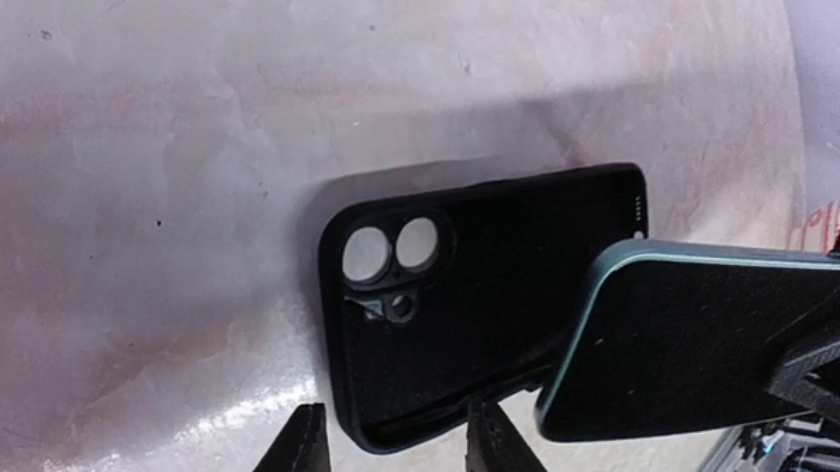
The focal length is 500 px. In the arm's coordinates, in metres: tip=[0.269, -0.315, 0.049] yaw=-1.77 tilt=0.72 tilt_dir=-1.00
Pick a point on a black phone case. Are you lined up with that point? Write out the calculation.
Black phone case: pixel (481, 331)
Where the gripper would land if lowered vertically: (313, 363)
Offset right in the picture: about 0.059 m
Offset up in the picture: about 0.000 m
Picture right, in the arm's axes = (cos(yaw), sin(yaw)) = (cos(-1.77), sin(-1.77)) = (-0.198, -0.980)
Picture up, in the arm's axes = (-sin(yaw), cos(yaw)) = (0.980, -0.198)
Move = offset right * picture right + offset up * picture up = 0.059 * (-0.198, -0.980) + 0.000 * (0.980, -0.198) = (-0.012, -0.058) m
New position = tip + move = (0.269, -0.315) + (-0.012, -0.058) = (0.257, -0.373) m
Distance to move = sqrt((-0.012)^2 + (-0.058)^2) = 0.059 m
Lined up (within 0.02 m)? 0.059 >= 0.02, so no
